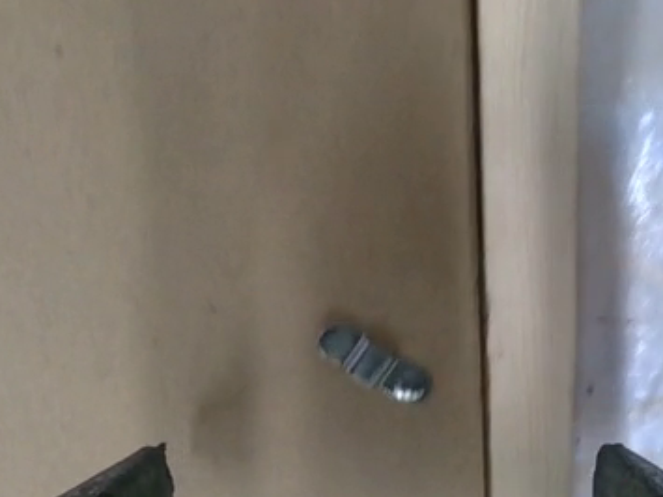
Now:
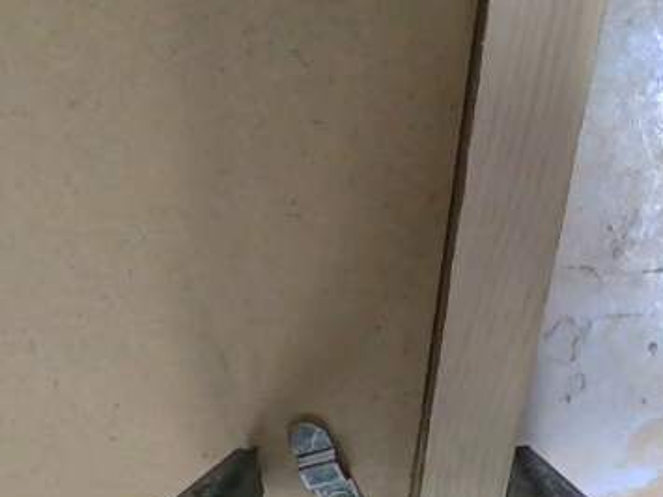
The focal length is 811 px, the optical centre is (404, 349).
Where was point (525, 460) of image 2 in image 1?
on the gripper
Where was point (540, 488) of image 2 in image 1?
on the gripper
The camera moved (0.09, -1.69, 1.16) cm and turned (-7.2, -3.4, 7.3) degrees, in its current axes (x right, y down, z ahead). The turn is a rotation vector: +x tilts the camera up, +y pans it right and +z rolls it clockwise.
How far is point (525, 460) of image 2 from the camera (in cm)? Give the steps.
Same point in image 1: it moves with the camera, so can't triangulate
Estimated depth ~ 13.4 cm
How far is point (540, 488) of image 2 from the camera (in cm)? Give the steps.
Same point in image 1: it moves with the camera, so can't triangulate
Estimated depth ~ 11.8 cm
